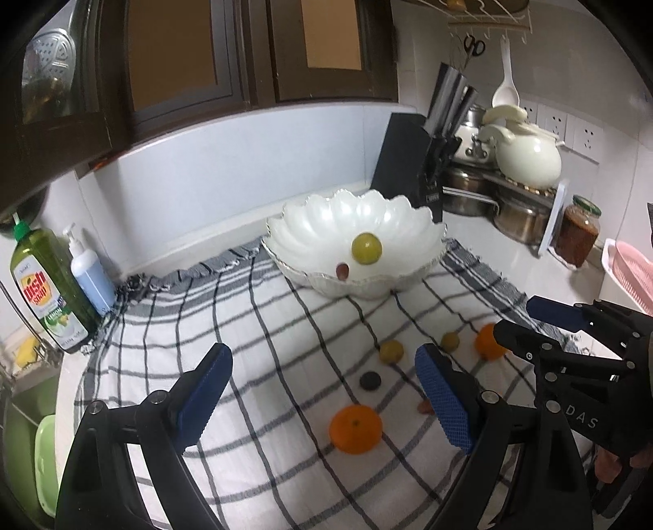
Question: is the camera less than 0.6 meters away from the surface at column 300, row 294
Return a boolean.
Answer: True

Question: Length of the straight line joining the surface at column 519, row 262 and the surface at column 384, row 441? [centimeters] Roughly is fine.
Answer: Approximately 41 centimeters

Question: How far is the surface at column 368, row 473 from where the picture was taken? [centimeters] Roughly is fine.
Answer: Approximately 17 centimeters

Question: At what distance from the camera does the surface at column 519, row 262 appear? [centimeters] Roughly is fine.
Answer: Approximately 38 centimeters

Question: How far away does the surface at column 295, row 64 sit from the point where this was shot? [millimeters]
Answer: Approximately 384 millimeters

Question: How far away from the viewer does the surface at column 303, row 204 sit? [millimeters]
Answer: Approximately 478 millimeters

